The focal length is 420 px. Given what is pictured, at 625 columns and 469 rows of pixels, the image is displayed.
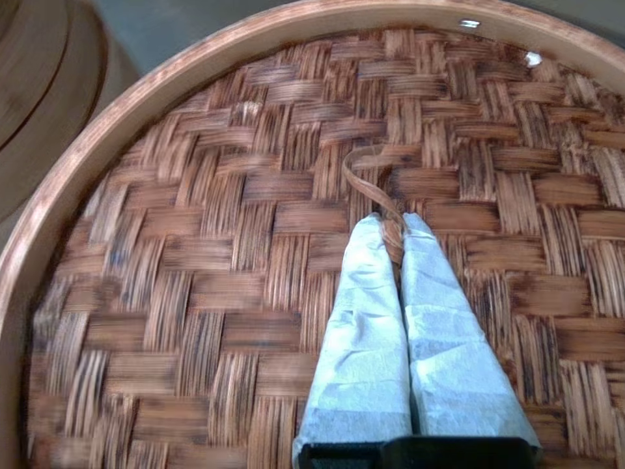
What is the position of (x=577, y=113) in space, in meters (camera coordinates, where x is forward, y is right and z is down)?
(0.158, 0.107, -0.049)

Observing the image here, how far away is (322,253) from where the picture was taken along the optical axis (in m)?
0.145

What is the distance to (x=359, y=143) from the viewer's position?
0.163 metres

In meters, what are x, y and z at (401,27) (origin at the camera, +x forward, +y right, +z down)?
(0.190, 0.041, -0.096)

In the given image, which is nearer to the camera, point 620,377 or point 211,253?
point 620,377

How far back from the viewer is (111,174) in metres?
0.182

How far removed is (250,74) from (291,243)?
89 mm

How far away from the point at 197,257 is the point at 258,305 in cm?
3.1

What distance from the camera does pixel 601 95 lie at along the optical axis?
160 millimetres

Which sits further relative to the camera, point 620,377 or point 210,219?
point 210,219

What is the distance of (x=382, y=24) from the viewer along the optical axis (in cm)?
19.1

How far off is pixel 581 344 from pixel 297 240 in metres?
0.097

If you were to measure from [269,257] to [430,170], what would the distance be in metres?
0.067

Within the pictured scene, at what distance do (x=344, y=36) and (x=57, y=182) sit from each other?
13.7 centimetres

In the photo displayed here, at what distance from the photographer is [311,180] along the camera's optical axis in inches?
6.29

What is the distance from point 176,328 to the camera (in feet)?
0.480

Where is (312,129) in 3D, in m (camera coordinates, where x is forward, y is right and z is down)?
(0.171, 0.000, -0.043)

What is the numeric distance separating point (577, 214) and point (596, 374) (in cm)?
5.3

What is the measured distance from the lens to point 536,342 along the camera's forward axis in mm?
121

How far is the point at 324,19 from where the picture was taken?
0.616ft

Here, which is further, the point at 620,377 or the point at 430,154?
the point at 430,154
